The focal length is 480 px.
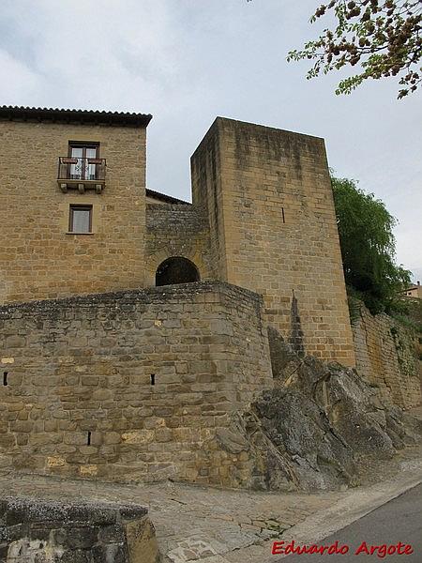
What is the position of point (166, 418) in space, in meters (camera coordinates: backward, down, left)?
(-8.36, 2.38, 0.77)

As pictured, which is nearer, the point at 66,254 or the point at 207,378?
the point at 207,378

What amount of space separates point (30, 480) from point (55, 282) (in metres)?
7.40

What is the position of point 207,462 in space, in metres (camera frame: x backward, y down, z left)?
(-8.16, 3.05, 0.06)

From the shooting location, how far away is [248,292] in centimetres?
1047

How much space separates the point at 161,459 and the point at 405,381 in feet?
53.9

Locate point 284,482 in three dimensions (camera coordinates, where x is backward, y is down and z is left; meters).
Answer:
(-8.13, 3.39, -1.24)

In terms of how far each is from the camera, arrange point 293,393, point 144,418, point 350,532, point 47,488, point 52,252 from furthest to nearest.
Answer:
point 52,252 → point 293,393 → point 144,418 → point 47,488 → point 350,532

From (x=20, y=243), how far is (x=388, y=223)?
47.6 ft

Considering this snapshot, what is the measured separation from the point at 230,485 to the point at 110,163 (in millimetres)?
10783

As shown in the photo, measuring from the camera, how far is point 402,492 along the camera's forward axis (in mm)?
8344

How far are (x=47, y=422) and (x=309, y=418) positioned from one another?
515 cm

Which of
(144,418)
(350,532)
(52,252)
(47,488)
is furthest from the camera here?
(52,252)

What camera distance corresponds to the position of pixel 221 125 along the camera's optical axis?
1477 centimetres

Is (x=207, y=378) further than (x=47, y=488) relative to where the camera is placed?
Yes

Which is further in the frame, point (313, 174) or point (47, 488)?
point (313, 174)

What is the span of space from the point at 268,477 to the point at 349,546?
291cm

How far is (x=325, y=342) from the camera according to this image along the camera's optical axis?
14094 millimetres

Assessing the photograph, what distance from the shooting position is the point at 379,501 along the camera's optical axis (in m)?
7.71

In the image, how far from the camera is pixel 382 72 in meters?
5.20

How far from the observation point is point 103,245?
14500 mm

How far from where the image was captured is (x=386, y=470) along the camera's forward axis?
404 inches

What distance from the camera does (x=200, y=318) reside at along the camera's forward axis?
29.9 ft
